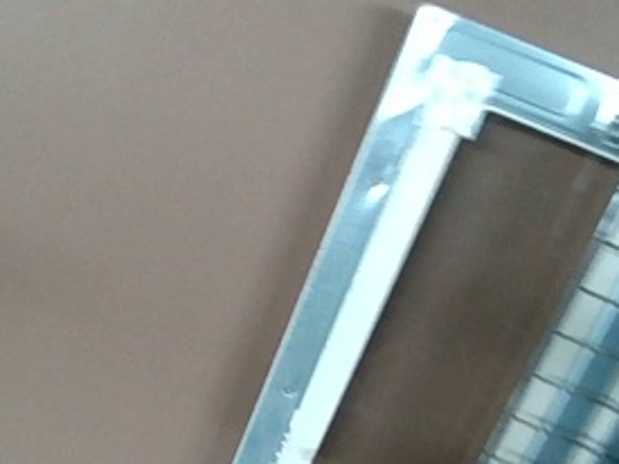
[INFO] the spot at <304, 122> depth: 471 mm
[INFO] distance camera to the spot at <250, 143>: 474 mm
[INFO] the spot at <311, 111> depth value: 470 mm
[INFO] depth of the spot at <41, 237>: 488 mm
